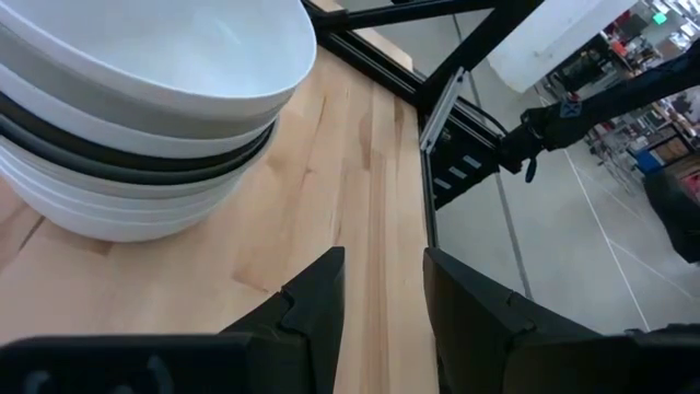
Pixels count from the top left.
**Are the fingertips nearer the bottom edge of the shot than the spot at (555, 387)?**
no

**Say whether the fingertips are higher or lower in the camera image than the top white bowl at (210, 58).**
lower

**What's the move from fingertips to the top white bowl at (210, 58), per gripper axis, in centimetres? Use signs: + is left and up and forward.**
(10.8, 6.4, 16.1)

